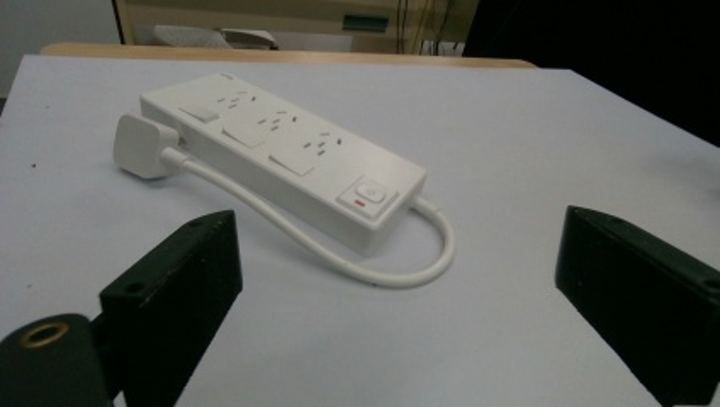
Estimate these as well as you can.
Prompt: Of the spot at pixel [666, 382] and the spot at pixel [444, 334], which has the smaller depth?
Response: The spot at pixel [666, 382].

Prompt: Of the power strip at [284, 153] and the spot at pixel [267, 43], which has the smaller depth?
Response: The power strip at [284, 153].

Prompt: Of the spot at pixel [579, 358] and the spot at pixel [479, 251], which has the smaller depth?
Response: The spot at pixel [579, 358].

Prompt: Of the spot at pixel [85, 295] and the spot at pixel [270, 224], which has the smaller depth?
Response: The spot at pixel [85, 295].

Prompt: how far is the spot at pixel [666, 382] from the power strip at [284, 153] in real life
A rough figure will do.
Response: roughly 9 inches

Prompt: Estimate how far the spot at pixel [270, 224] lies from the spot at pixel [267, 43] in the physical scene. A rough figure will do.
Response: Roughly 79 inches in a straight line.

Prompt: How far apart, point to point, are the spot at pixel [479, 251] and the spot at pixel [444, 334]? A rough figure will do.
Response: approx 3 inches

